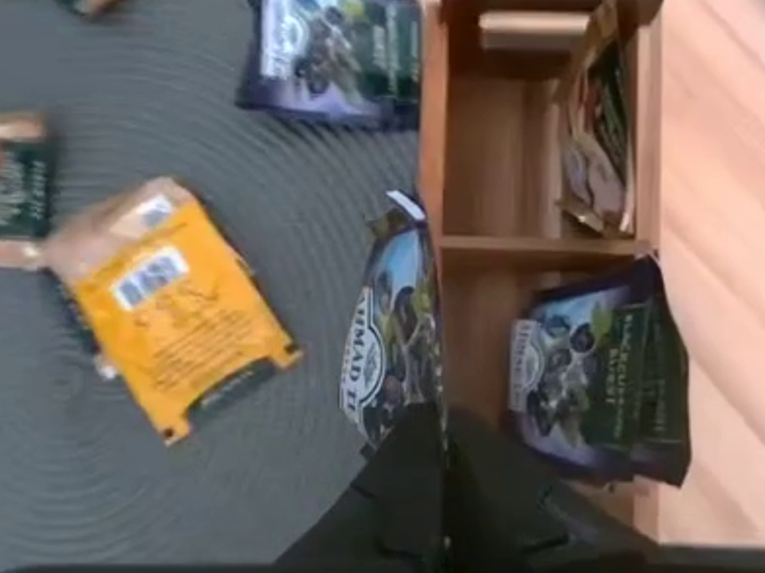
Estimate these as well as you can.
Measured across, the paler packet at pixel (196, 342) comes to 6.7 cm.
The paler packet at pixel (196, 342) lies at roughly 25.1 cm from the camera.
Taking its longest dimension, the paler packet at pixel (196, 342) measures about 9.8 cm.
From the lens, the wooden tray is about 20.5 cm away.
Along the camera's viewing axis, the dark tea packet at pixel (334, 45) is 24.9 cm out.
